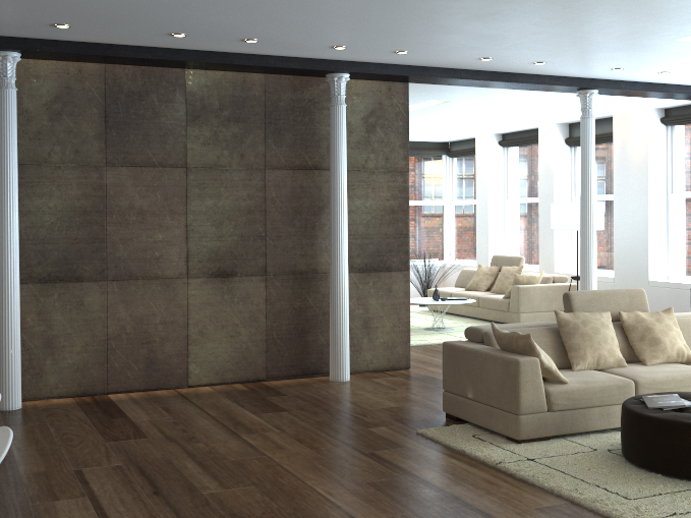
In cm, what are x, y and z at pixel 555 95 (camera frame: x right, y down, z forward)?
(251, -197, 1076)

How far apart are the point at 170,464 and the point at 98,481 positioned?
0.51 m

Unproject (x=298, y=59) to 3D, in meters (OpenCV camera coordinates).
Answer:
(-0.42, -1.81, 8.11)

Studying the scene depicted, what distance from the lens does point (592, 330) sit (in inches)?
270

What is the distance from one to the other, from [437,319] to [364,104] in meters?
4.35

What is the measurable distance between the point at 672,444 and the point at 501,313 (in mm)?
7611

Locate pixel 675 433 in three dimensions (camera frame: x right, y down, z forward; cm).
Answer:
(189, 100, 523)

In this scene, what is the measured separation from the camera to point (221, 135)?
8.28 meters

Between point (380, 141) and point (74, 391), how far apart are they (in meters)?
3.71

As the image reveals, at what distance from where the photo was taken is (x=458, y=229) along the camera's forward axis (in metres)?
17.3

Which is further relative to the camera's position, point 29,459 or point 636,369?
point 636,369

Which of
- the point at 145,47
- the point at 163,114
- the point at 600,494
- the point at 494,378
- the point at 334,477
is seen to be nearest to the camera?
the point at 600,494

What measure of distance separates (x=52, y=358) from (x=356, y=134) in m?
3.51

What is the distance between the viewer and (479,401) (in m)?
6.47

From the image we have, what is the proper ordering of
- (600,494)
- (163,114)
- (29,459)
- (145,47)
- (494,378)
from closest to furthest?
1. (600,494)
2. (29,459)
3. (494,378)
4. (145,47)
5. (163,114)

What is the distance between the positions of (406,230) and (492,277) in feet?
16.9

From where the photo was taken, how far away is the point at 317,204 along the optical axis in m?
8.70

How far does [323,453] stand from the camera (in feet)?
19.5

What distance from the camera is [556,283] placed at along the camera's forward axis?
42.4ft

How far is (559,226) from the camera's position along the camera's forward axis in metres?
12.0

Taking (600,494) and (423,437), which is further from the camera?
(423,437)

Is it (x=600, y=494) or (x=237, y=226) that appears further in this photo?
(x=237, y=226)

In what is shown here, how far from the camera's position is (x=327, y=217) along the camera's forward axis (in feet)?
28.7
